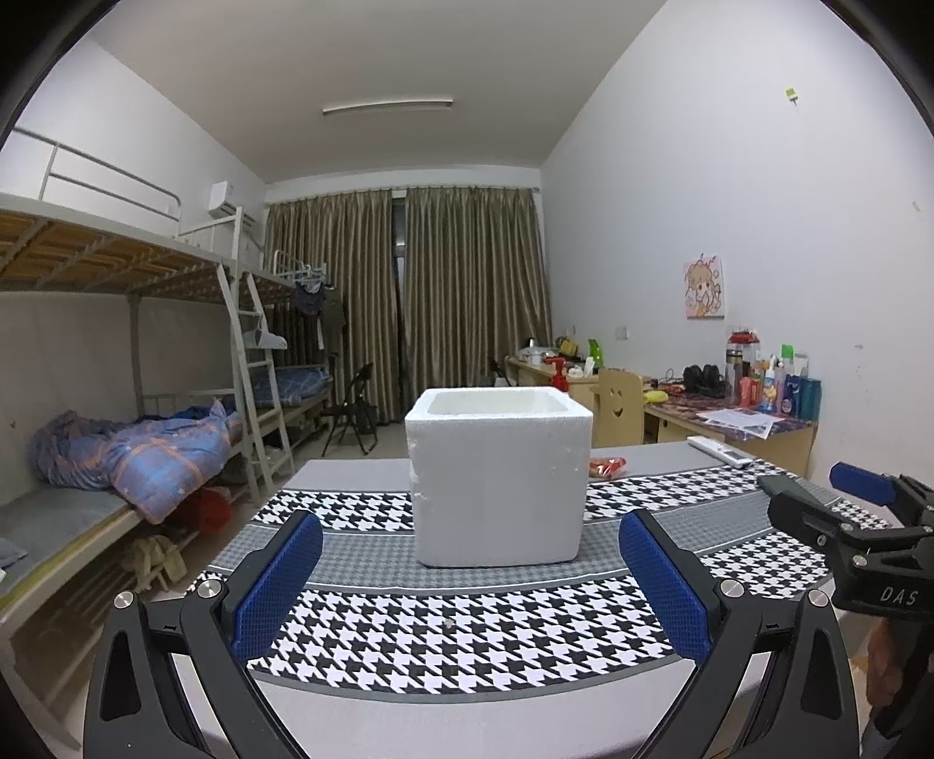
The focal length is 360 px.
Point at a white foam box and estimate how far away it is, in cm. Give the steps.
Location: (499, 479)
Endpoints: (409, 478), (587, 475)
Apparent size = sqrt((587 - 409)^2 + (478 - 475)^2) = 178 px
True size: about 16.8 cm
Depth = focal length * true size / apparent size = 360 * 16.8 / 178 = 34.0 cm
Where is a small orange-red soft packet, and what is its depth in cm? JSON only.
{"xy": [606, 466], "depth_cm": 56.1}
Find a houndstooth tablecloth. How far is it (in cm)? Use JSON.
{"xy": [467, 631], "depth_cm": 25.5}
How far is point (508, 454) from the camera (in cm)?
32.1
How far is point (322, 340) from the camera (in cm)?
338.9
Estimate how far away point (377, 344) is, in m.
3.889
